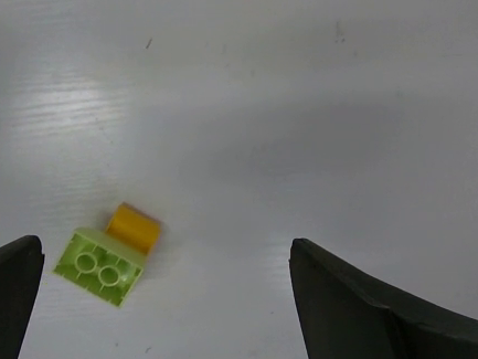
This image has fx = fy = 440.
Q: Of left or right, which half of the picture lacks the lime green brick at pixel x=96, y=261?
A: Right
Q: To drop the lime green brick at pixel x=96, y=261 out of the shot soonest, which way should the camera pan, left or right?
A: Right
